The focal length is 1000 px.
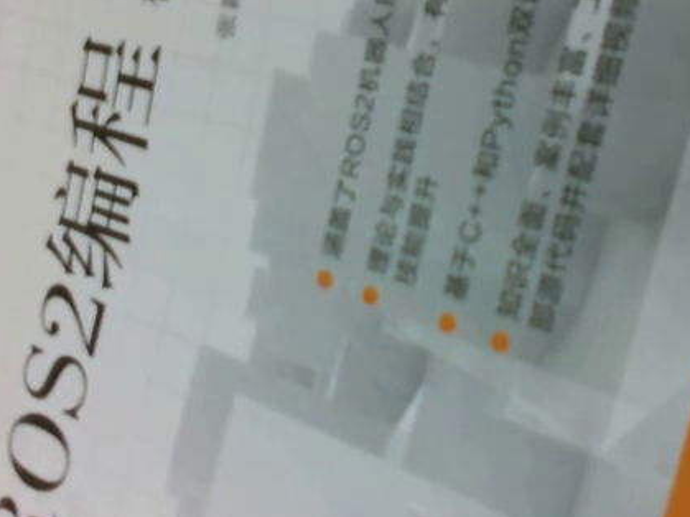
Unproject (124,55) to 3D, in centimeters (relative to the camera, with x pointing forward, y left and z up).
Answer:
(17.2, 3.7, 3.4)

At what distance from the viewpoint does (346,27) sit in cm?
14.6

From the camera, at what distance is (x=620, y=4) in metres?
0.123

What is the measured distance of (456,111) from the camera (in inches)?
5.38

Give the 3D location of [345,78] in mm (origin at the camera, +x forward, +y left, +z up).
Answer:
(147, 0, 26)

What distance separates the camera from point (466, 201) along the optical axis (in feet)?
0.445

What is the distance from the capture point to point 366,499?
0.145m

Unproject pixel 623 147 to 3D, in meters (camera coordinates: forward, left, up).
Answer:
(0.122, -0.034, 0.014)

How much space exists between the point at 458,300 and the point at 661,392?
0.030 m

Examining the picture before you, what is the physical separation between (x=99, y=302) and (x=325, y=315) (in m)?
0.047

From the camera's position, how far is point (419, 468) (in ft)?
0.460

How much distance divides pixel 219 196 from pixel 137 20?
0.034 metres

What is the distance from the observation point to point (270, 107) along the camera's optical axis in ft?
0.507

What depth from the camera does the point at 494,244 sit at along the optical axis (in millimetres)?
133

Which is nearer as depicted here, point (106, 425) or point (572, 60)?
point (572, 60)

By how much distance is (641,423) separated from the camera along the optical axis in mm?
122

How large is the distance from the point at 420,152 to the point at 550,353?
0.110 feet

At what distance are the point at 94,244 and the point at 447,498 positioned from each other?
7.8cm

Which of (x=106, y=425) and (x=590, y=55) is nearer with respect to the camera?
(x=590, y=55)

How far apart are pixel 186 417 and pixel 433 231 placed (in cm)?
5.5
